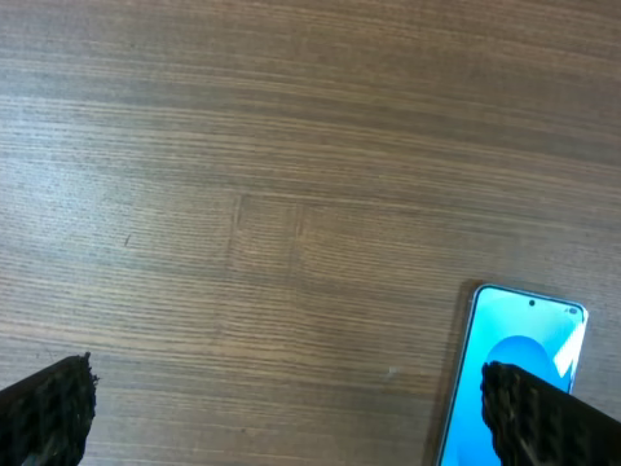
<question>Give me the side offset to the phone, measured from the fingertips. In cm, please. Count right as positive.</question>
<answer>+13.6</answer>
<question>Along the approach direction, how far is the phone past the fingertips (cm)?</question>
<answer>12.7</answer>
